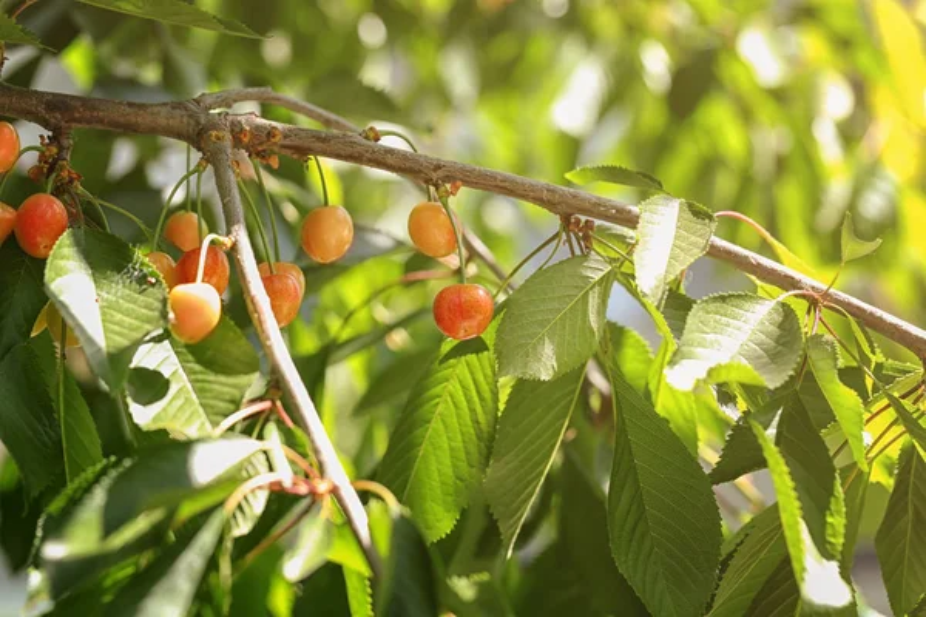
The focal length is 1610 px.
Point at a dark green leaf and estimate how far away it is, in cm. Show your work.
Location: (528, 448)
Opposite edges: (505, 552), (576, 369)
Apparent size = √((576 − 505)² + (552 − 369)²) = 196 px
Actual size ≈ 6.7 cm
Distance = focal length × actual size ÷ apparent size = 1610 × 6.7 ÷ 196 = 55.0 cm
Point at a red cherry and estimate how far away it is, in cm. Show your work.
Location: (463, 310)
Opposite edges: (434, 316), (494, 306)
Apparent size = √((494 − 434)² + (316 − 306)²) = 61 px
Actual size ≈ 2.0 cm
Distance = focal length × actual size ÷ apparent size = 1610 × 2.0 ÷ 61 = 52.8 cm
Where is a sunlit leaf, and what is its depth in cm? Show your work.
Location: (736, 341)
Opposite edges: (672, 358), (800, 330)
Apparent size = √((800 − 672)² + (358 − 330)²) = 131 px
Actual size ≈ 3.9 cm
Distance = focal length × actual size ÷ apparent size = 1610 × 3.9 ÷ 131 = 47.9 cm
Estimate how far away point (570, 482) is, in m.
0.686
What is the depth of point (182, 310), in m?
0.475
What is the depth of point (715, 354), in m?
0.471
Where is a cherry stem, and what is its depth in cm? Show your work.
Location: (270, 212)
Opposite edges: (258, 161), (275, 272)
Apparent size = √((275 − 258)² + (272 − 161)²) = 112 px
Actual size ≈ 3.9 cm
Distance = focal length × actual size ÷ apparent size = 1610 × 3.9 ÷ 112 = 56.1 cm
